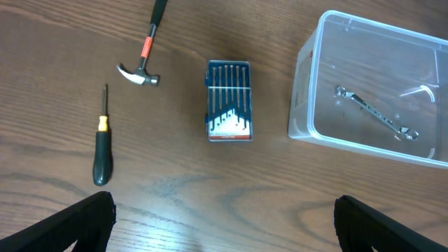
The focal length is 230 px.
As seen in the photo, from the screwdriver at (103, 150) the gripper is off to the right.
Carrying the container at (369, 101) to the hammer at (141, 77) means a horizontal move to the left in the frame.
Sliding the container at (369, 101) over to the screwdriver at (103, 150) would move it in the image in this vertical direction: down.
